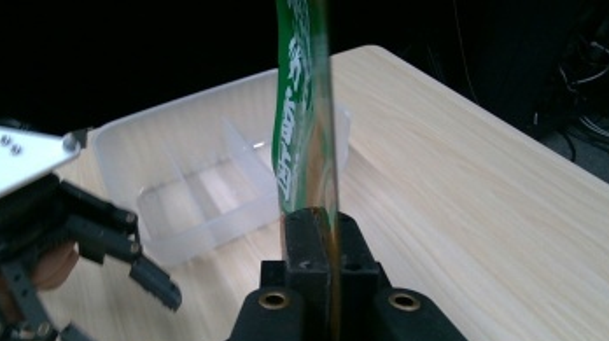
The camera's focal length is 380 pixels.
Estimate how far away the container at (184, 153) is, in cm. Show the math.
Real span ≈ 16.3 cm
Opposite edges: (180, 100), (229, 240)
Apparent span = √((229 − 180)² + (240 − 100)²) = 148 px
Depth = focal length × real span / apparent span = 380 × 16.3 / 148 = 41.9 cm
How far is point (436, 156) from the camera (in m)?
0.466
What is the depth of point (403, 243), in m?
0.380
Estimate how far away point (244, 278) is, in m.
0.363
